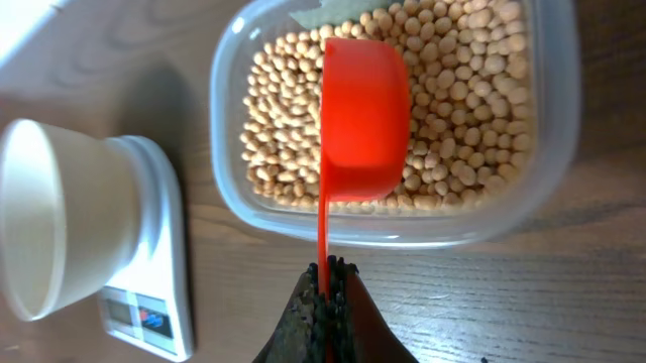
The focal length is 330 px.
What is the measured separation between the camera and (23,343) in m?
0.612

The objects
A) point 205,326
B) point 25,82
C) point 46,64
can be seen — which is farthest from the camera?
point 25,82

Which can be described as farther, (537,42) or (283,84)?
(283,84)

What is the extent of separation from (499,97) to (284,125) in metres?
0.100

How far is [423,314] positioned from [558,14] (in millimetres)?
159

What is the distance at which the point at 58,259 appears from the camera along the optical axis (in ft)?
0.757

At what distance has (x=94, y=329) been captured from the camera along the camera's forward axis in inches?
17.32

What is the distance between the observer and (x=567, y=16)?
9.4 centimetres

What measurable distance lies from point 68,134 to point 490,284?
32.7cm

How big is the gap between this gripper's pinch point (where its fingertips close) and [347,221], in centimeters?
5.0

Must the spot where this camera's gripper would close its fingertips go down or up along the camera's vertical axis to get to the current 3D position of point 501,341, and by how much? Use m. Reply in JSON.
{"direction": "down", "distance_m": 0.049}

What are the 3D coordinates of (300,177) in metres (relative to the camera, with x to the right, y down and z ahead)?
(-0.010, -0.001, 0.167)

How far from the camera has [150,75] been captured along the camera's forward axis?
353mm

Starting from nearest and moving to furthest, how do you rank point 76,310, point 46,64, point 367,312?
point 367,312
point 76,310
point 46,64

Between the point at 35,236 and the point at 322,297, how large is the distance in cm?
38.8

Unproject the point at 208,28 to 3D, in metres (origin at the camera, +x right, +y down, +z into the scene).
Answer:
(-0.102, -0.138, 0.298)

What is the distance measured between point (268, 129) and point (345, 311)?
0.414 feet

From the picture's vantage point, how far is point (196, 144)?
0.309m

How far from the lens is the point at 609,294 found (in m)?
0.145

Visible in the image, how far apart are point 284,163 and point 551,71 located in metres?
0.118

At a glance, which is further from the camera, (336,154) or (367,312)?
(336,154)

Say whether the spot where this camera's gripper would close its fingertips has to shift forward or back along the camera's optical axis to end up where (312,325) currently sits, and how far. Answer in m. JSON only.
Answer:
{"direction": "back", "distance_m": 0.026}

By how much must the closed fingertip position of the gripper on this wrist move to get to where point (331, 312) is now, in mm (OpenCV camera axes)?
(3, -5, -21)

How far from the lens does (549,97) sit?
101 millimetres

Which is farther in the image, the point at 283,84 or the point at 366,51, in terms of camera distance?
the point at 283,84

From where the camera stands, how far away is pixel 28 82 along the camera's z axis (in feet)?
1.901

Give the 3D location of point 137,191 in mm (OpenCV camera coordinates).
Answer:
(-161, 10, 288)
